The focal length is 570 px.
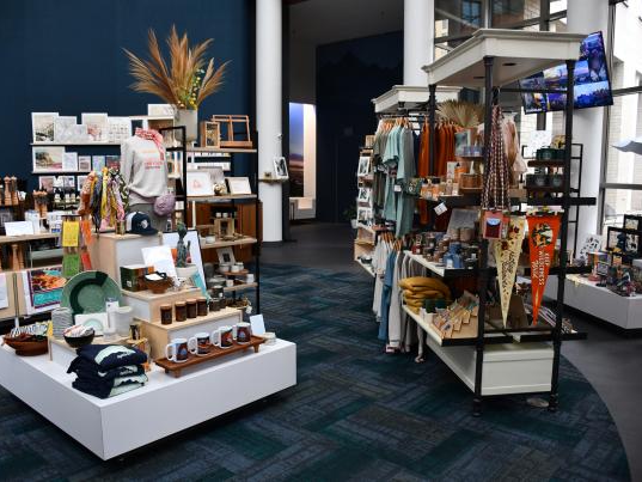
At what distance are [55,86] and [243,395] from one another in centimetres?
644

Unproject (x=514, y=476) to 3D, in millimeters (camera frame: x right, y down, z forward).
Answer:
(966, 1174, 2864)

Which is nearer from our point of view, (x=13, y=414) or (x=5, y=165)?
(x=13, y=414)

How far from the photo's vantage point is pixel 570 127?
3432 mm

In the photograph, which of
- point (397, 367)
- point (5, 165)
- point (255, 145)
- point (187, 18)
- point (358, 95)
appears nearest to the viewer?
point (397, 367)

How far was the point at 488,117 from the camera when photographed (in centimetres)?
336

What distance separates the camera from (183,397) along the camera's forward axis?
3.14m

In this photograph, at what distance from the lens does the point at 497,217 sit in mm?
3306

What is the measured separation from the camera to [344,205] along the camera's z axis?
15355 millimetres

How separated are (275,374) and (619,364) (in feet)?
9.12

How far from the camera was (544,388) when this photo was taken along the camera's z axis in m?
3.64

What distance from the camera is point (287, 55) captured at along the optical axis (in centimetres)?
1140

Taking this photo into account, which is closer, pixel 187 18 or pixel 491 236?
pixel 491 236

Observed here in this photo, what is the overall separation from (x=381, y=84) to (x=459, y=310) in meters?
11.2

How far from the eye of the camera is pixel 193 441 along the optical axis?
10.5ft

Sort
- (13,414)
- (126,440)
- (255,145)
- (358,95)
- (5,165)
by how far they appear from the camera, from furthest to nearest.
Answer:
(358,95) → (5,165) → (255,145) → (13,414) → (126,440)

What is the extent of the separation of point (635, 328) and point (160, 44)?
779cm

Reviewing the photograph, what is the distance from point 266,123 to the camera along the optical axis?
10.6 metres

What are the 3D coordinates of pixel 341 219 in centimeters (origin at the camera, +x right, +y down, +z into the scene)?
(55, -58, 1551)

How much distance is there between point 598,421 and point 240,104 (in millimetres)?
8666

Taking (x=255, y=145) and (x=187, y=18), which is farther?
(x=187, y=18)

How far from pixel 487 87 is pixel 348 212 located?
426 inches

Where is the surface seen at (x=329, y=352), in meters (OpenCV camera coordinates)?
(0.07, 0.92, 4.77)
